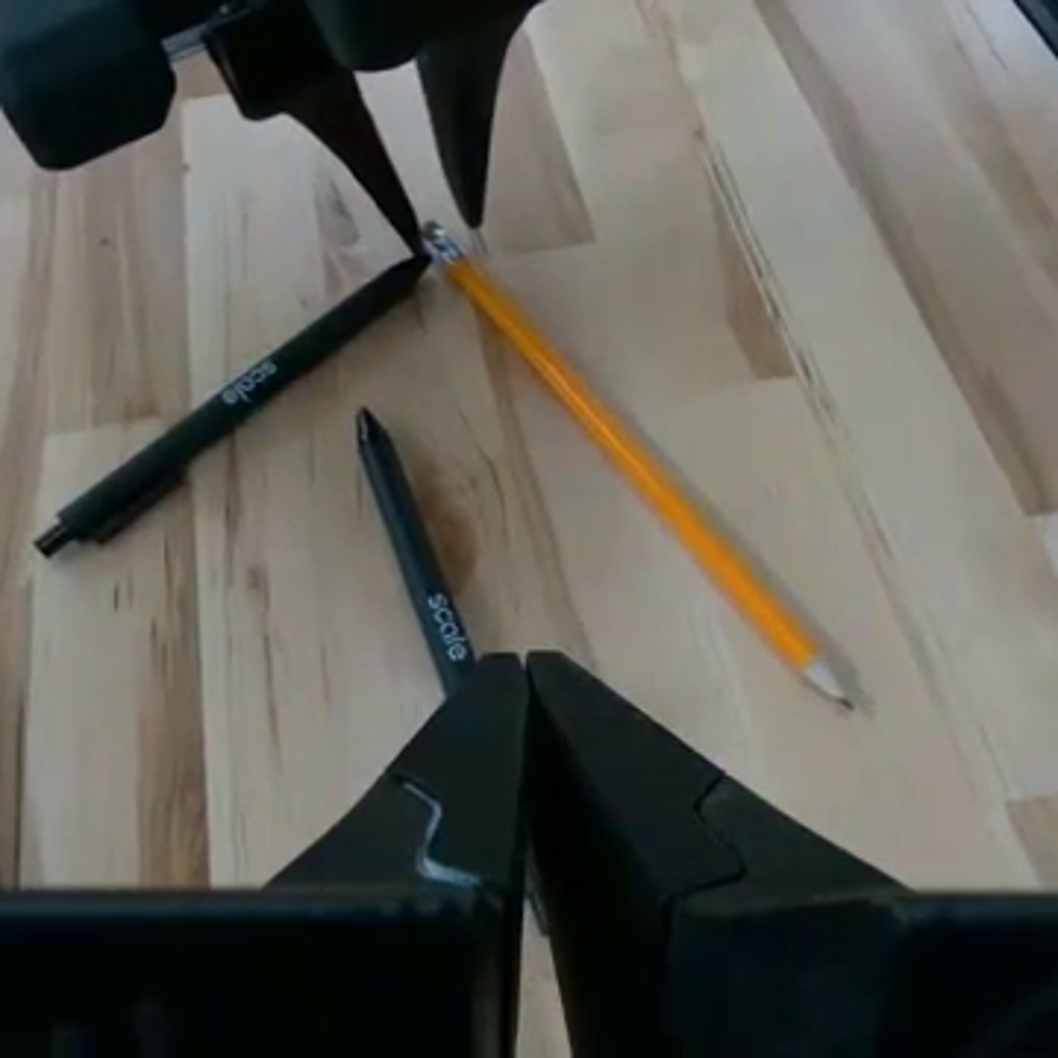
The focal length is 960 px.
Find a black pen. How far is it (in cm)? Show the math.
Position in the image: (148, 474)
Opposite edges: (48, 553), (428, 261)
Span in the image = sqrt((428 - 48)**2 + (553 - 261)**2) = 479 px
Real span ~ 14.2 cm
Depth = focal length * real span / span in the image = 960 * 14.2 / 479 = 28.5 cm
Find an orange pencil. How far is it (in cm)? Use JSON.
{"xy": [794, 648], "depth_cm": 23.2}
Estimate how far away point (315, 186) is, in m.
0.32
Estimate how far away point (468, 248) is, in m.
0.31
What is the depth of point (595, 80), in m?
0.34
